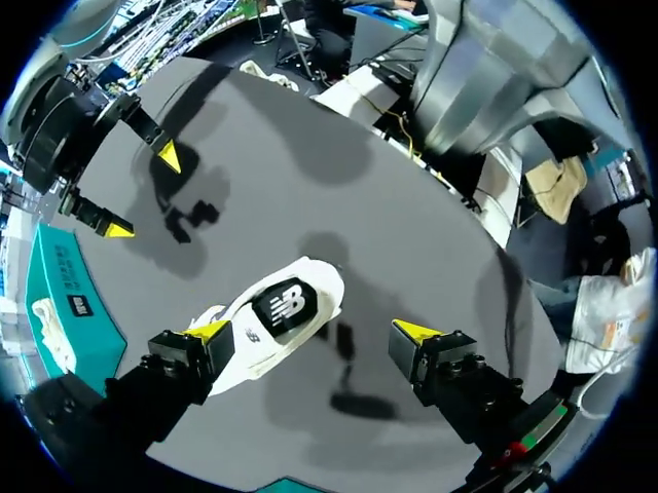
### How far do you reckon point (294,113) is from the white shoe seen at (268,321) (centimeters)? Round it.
It's about 35 cm.

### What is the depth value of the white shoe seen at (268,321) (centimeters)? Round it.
25 cm, roughly.

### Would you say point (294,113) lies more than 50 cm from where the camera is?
no

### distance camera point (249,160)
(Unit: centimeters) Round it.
Maybe 33 cm.

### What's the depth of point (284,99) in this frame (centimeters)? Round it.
Roughly 36 cm from the viewpoint.

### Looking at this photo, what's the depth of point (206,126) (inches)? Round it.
Maybe 13 in.

